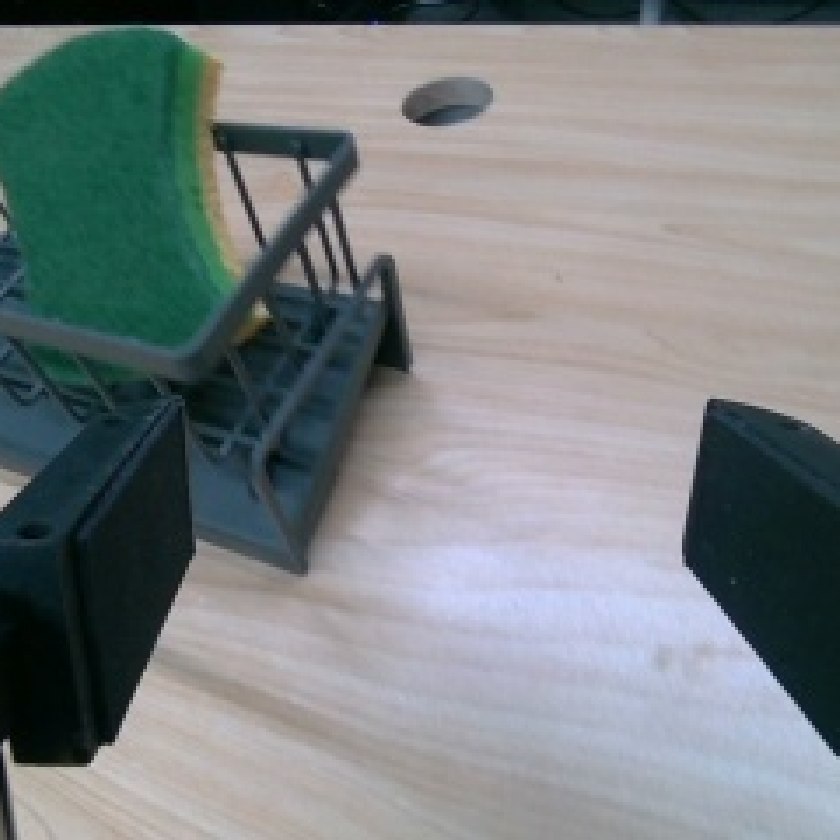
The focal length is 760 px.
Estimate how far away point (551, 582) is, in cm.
23.4
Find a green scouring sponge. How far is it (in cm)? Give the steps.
Location: (96, 127)
Endpoints: (8, 202), (214, 181)
Size in pixels = √((214 − 8)² + (202 − 181)²) = 207 px
True size ≈ 6.5 cm
Depth = focal length × true size ÷ size in pixels = 760 × 6.5 ÷ 207 = 23.9 cm
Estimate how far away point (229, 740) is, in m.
0.222
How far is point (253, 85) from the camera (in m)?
0.469
